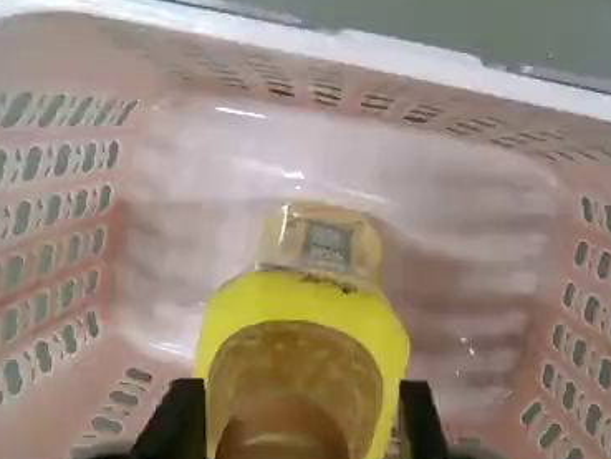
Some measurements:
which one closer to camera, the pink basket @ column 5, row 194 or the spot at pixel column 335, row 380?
spot at pixel column 335, row 380
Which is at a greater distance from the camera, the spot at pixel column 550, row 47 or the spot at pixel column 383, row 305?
spot at pixel column 550, row 47
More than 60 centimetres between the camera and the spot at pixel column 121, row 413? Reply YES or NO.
NO.
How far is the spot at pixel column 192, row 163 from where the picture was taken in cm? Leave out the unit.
34.0
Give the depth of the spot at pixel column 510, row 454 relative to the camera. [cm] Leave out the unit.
32.3
